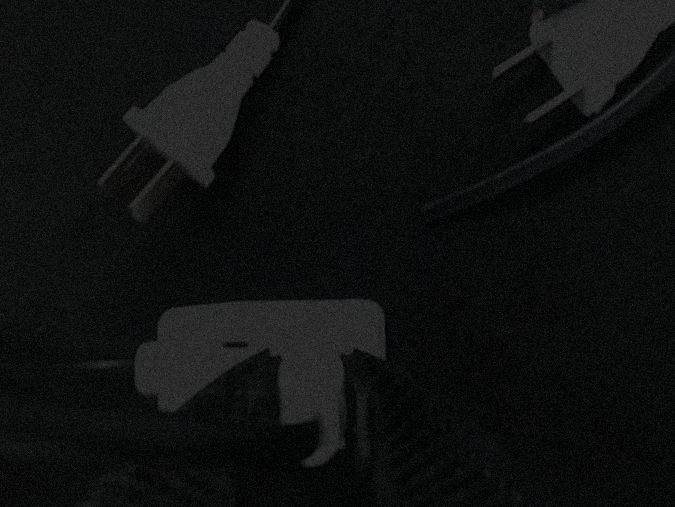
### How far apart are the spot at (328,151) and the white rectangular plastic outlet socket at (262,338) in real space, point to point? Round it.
roughly 5 centimeters

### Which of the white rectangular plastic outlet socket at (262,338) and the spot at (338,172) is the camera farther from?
My answer is the spot at (338,172).

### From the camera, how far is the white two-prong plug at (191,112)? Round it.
It's 16 centimeters away.

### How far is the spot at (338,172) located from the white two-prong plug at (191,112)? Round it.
It's about 4 centimeters.

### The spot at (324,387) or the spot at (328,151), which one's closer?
The spot at (324,387) is closer.

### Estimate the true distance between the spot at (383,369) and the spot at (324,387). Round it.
About 1 centimeter apart.

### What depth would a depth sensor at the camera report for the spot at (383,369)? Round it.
About 12 centimeters from the camera.

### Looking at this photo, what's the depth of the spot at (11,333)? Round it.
Depth: 17 centimeters.

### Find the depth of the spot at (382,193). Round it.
The depth is 16 centimeters.

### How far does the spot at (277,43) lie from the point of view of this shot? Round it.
Somewhere near 17 centimeters.

